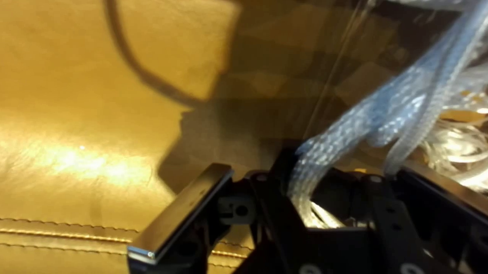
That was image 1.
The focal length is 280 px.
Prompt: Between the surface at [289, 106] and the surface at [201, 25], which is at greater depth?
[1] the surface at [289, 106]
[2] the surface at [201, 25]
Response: [1]

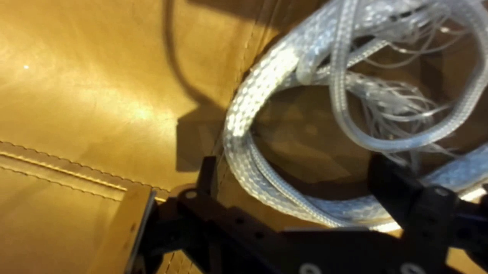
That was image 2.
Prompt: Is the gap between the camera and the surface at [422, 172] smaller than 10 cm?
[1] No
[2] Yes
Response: [1]

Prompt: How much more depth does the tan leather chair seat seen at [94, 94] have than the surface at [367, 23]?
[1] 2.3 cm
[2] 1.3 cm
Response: [1]

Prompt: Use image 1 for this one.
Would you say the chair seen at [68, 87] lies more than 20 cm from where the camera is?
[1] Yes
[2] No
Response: [2]

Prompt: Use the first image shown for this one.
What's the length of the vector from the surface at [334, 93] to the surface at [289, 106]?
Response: 2.3 cm.

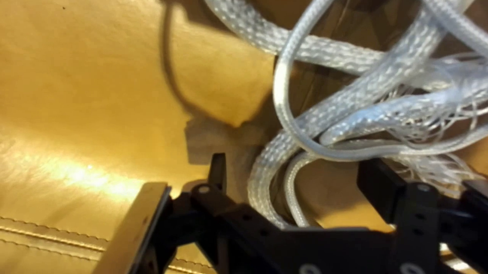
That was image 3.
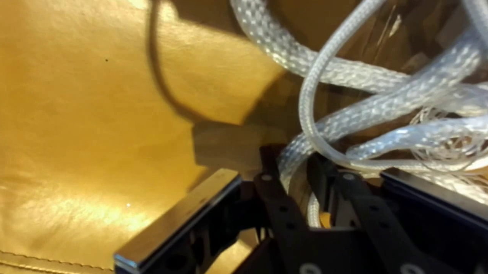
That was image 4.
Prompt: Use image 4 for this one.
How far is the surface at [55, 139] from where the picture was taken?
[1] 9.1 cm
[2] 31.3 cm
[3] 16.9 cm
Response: [3]

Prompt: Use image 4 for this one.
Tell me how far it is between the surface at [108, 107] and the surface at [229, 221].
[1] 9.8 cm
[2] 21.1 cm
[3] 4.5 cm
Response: [1]

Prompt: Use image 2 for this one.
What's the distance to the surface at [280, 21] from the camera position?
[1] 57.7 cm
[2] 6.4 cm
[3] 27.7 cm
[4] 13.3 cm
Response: [4]

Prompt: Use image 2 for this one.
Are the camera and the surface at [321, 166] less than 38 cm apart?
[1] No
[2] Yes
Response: [2]

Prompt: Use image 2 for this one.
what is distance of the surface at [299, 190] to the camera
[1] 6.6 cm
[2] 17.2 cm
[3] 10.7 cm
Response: [2]

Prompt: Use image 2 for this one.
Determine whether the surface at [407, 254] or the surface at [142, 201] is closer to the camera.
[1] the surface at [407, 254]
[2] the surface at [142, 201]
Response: [1]

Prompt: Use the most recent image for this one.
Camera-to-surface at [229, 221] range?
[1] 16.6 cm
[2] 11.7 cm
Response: [2]

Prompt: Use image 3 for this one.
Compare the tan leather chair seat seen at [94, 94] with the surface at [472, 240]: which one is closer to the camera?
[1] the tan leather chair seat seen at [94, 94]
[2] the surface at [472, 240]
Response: [2]

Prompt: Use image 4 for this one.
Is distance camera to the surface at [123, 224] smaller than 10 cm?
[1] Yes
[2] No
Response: [2]

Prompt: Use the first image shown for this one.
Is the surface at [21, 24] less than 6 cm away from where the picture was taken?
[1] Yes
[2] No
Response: [2]

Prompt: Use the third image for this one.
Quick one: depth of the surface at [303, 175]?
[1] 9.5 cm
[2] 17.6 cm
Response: [2]

